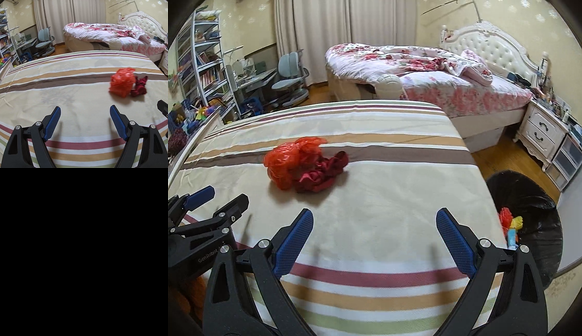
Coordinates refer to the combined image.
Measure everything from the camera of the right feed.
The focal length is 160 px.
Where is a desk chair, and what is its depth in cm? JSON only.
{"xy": [290, 75], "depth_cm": 184.5}
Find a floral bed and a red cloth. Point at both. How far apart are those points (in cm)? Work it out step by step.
Floral bed: pixel (427, 78), depth ≈ 55.7 cm
Red cloth: pixel (323, 173), depth ≈ 15.4 cm
Offset across the image ≈ 45.6 cm
Depth offset = 55.7 − 15.4 = 40.3 cm
Total distance = √(offset across the image² + depth offset²) = √(45.6² + 40.3²) = 60.9 cm
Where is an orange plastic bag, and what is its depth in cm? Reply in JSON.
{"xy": [290, 162], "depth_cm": 14.5}
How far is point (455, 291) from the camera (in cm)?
8.6
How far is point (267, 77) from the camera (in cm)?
150.4
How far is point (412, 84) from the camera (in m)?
0.530
